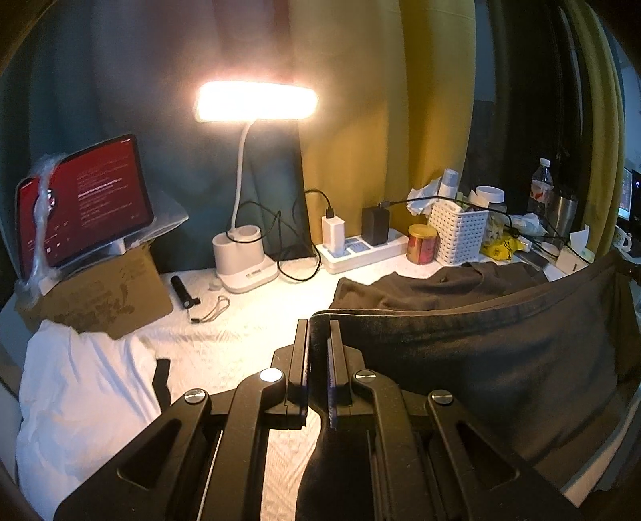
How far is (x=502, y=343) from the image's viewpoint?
0.395ft

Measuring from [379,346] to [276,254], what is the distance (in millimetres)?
366

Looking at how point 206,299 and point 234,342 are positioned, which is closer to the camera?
point 234,342

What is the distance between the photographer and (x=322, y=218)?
1.423 feet

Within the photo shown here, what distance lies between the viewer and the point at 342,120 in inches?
13.19

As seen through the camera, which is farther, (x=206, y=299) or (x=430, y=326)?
(x=206, y=299)

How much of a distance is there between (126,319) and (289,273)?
287 millimetres

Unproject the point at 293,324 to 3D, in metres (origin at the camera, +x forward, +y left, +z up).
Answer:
(0.326, 0.033, -0.080)

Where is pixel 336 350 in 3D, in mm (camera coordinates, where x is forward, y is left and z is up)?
(93, -7, -34)

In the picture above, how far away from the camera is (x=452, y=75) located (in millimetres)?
279

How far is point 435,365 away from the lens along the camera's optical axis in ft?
0.42

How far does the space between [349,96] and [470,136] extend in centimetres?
61.9

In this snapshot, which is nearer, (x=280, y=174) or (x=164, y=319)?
(x=164, y=319)

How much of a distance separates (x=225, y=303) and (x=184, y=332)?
8.5 cm

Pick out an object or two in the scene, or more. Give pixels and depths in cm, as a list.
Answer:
- shorts (501, 353): 12.1 cm

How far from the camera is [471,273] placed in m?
0.35

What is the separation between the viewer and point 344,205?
1.429 feet

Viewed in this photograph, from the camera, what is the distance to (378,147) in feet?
1.21
